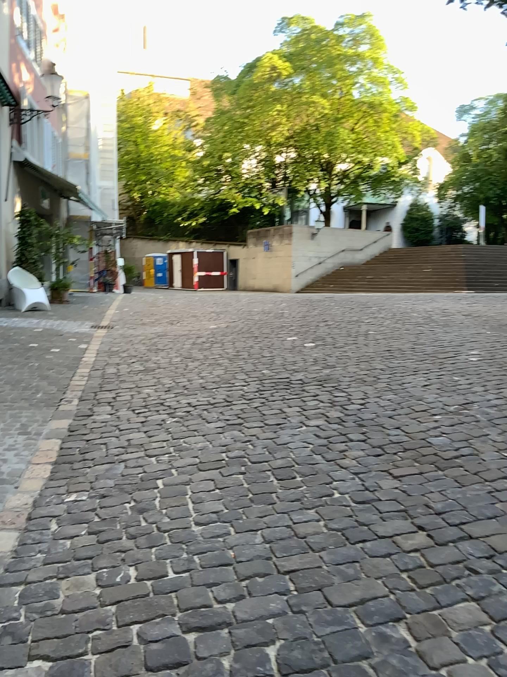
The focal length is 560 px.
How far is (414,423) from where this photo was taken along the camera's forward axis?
4.19 meters

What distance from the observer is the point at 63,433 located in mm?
4102

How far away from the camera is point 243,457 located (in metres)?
3.59

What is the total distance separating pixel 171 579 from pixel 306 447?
1.65 m

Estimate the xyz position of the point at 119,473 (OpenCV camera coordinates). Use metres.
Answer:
(-0.80, 0.85, 3.36)

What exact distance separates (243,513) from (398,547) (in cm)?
78

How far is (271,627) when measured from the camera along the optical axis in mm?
1981

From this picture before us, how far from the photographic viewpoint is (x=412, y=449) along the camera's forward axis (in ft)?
12.0

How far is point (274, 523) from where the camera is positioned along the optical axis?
273 centimetres

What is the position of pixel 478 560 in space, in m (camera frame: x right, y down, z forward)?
(0.96, 0.97, 2.38)

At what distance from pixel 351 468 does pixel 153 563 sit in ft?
4.74

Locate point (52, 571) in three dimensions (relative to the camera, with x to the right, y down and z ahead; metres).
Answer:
(-0.84, 1.01, 2.35)

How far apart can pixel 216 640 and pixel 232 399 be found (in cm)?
300

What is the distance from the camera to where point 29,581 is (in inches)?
89.9

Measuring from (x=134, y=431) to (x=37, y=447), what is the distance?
679 mm

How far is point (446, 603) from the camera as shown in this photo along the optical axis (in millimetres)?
2109

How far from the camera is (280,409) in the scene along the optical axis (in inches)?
180
